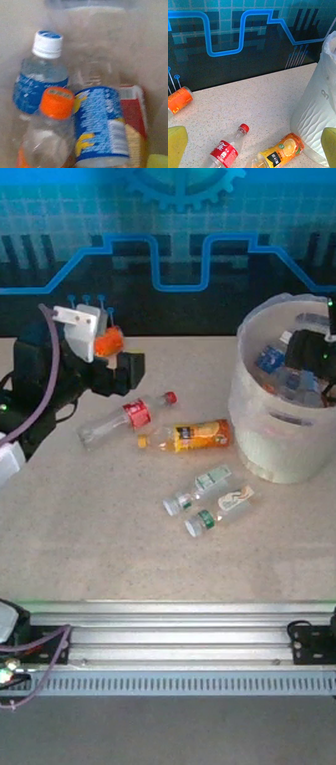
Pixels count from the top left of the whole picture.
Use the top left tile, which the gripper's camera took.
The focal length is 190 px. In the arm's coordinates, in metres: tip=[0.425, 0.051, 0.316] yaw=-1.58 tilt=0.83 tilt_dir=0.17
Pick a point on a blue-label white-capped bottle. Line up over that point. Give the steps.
Blue-label white-capped bottle: pixel (41, 77)
Spot straight below the gripper: (91, 164)
Offset right in the picture ~ -0.048 m
Offset up in the picture ~ 0.088 m
Picture right, in the arm's axes = (cos(yaw), sin(yaw)) = (cos(-1.58), sin(-1.58)) = (-0.009, -1.000)
Picture up, in the arm's axes = (-sin(yaw), cos(yaw)) = (1.000, -0.009)
Move = offset right * picture right + offset up * picture up = -0.048 * (-0.009, -1.000) + 0.088 * (1.000, -0.009) = (0.088, 0.047) m
New position = tip + move = (0.425, 0.051) + (0.088, 0.047) = (0.513, 0.098) m
Distance to move = sqrt(0.088**2 + 0.047**2) = 0.100 m
Lined up to begin with (within 0.02 m)? 0.100 >= 0.02, so no
